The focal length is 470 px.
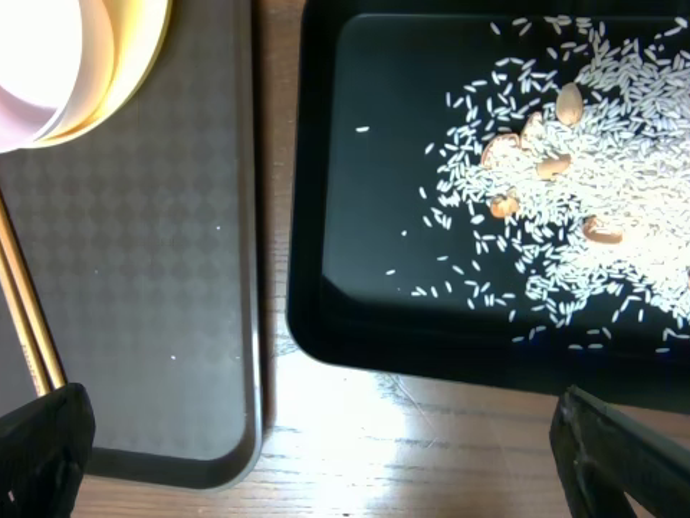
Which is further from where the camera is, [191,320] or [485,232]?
[191,320]

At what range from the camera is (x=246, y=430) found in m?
0.294

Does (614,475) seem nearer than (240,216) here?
Yes

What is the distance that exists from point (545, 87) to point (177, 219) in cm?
21.0

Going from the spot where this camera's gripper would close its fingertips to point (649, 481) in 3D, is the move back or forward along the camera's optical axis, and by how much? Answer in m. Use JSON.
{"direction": "back", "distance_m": 0.024}

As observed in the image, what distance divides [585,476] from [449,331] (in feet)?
0.591

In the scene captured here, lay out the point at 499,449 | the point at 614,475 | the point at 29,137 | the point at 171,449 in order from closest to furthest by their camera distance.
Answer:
the point at 614,475
the point at 29,137
the point at 499,449
the point at 171,449

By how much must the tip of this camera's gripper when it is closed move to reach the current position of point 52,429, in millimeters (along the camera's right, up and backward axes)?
(-46, 4, 16)

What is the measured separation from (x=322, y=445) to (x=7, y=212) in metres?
0.252

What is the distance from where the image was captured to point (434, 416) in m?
0.280

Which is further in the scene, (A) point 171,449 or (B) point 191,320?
(A) point 171,449

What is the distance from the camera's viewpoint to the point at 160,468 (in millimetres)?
308

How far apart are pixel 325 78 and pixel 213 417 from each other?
217 mm

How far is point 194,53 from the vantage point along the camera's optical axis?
9.89 inches

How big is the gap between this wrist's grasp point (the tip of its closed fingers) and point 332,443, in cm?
21.4

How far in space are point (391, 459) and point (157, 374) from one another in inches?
6.22

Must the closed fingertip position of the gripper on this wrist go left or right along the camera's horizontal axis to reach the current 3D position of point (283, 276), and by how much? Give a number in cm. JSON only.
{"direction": "left", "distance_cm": 3.0}

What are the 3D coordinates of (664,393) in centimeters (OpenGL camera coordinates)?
(15.9, -6.7, -24.1)

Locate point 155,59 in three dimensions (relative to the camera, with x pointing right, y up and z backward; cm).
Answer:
(-10.6, 11.2, -25.4)

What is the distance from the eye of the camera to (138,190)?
27.1cm

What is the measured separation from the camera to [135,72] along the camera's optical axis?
23.6 centimetres

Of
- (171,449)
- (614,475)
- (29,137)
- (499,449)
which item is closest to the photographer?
(614,475)

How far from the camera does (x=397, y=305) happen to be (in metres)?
0.266

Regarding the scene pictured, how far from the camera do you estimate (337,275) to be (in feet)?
0.876

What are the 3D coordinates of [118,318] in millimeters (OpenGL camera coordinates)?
(-145, -38, -290)

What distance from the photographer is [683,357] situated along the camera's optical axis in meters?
0.252

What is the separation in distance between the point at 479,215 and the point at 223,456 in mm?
220
